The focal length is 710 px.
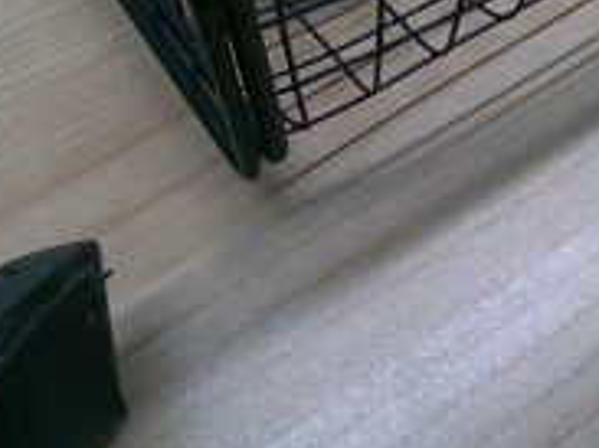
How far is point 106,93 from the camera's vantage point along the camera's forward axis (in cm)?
12.5

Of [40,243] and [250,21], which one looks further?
[40,243]

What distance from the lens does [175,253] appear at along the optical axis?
0.110m

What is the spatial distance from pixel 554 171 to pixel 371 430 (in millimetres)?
50

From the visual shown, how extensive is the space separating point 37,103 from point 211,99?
3.5 centimetres

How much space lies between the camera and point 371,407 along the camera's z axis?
0.096m

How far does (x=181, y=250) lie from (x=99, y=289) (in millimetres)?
28

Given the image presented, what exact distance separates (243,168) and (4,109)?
0.164 ft

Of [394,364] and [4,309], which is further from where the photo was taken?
[394,364]

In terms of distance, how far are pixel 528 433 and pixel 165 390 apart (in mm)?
50

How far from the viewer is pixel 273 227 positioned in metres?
0.110

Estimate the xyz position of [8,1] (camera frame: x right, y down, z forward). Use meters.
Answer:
(-0.053, -0.041, 0.137)

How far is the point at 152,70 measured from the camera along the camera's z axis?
0.127 meters

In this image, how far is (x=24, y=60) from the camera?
0.428 feet

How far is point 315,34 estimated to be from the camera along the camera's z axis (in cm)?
12.3

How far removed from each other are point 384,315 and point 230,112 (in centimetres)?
3.7

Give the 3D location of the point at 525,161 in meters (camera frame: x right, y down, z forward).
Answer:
(0.036, -0.010, 0.111)

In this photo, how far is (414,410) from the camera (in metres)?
0.095

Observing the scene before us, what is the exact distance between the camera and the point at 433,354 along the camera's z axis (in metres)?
0.098

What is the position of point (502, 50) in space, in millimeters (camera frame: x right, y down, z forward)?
(36, -30, 121)

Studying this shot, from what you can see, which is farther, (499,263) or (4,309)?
(499,263)
